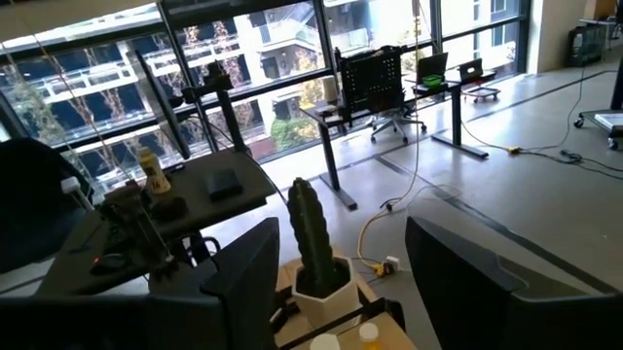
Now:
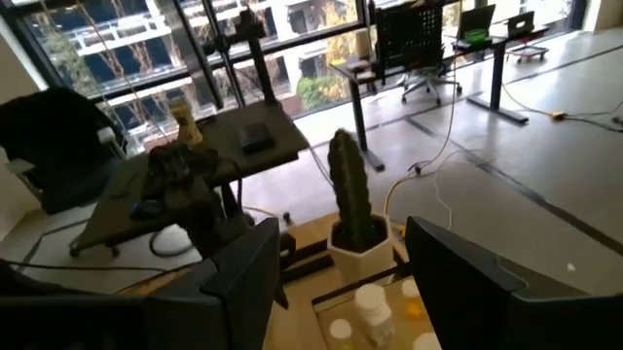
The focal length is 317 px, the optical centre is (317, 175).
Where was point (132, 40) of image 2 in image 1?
[104, 87]
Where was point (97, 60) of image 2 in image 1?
[66, 107]
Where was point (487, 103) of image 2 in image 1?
[450, 140]
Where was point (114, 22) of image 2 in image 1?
[86, 70]
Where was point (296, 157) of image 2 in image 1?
[264, 203]
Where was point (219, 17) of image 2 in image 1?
[192, 65]
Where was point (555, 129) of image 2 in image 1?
[512, 163]
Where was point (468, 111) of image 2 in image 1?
[433, 148]
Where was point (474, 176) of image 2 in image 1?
[443, 210]
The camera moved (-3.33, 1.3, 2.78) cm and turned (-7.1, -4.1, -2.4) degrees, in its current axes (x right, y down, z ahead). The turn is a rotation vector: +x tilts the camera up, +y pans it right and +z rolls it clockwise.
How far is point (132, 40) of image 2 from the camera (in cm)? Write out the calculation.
In image 1: (104, 87)
Lens distortion: small
With the camera's turn undone = (104, 87) rotated by (7.1, 4.1, 2.4) degrees = (132, 39)
Parallax in y = 39 - 40 = -1 px, too small to triangulate
Depth ≈ 306.2 cm
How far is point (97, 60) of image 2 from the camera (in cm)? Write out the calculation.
In image 1: (66, 107)
Lens distortion: small
With the camera's turn undone = (66, 107) rotated by (7.1, 4.1, 2.4) degrees = (97, 59)
Parallax in y = 59 - 60 = -1 px, too small to triangulate
Depth ≈ 305.1 cm
